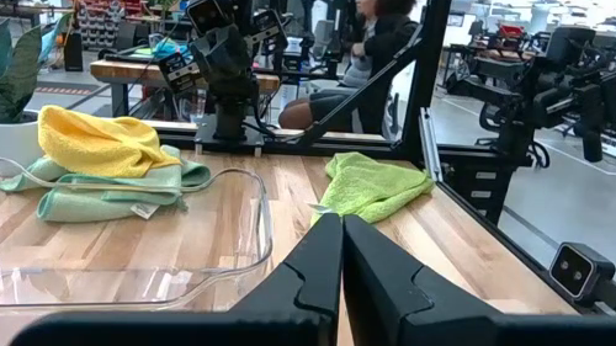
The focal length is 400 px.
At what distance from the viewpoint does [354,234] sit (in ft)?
0.29

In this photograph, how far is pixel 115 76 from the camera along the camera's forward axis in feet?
5.53

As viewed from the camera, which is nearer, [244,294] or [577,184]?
[244,294]

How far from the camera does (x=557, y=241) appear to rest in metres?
2.56

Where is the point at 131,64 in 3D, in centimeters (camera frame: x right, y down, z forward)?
(-78.0, -47.9, 174.8)

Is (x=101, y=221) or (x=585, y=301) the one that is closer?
(x=585, y=301)

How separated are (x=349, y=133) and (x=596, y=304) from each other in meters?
0.57

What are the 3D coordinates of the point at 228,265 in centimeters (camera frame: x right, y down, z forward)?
(-8.3, 9.6, 42.0)

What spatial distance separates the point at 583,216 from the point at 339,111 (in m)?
3.01

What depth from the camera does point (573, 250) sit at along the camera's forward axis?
414mm

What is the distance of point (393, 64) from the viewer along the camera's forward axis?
745 millimetres

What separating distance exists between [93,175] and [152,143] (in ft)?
0.32

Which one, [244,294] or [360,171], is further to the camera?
[360,171]

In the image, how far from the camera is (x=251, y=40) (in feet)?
2.00

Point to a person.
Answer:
(372,25)

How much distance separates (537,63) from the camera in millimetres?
772

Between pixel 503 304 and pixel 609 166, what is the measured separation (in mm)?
4828

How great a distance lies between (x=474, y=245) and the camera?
51.3 centimetres
